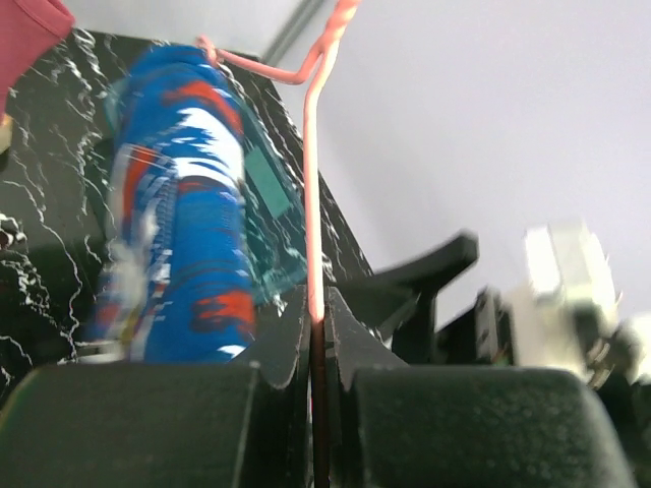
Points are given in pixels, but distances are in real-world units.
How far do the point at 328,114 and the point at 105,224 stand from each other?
1.685ft

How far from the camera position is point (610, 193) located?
22.65 inches

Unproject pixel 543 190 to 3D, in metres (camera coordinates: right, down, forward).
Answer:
(0.346, -0.091, 0.629)

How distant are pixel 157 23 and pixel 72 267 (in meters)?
0.482

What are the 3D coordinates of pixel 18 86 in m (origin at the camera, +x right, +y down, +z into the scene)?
(-0.424, -0.221, 0.540)

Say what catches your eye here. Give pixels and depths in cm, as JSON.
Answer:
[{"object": "blue trousers", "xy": [183, 224], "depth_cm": 23.4}]

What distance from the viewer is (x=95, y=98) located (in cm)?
60.6

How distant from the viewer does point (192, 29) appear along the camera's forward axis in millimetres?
758

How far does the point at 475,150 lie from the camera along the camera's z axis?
68.2 centimetres

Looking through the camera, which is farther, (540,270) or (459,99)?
(459,99)

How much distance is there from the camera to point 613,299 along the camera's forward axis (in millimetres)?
151

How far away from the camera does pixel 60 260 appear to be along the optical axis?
1.583ft

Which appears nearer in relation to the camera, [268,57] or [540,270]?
[540,270]

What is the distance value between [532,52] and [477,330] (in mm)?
564

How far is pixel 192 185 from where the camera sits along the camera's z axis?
25.0 centimetres

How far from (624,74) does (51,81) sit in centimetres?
80.9

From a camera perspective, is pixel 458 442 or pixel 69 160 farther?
pixel 69 160

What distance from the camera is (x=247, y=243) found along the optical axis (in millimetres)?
671
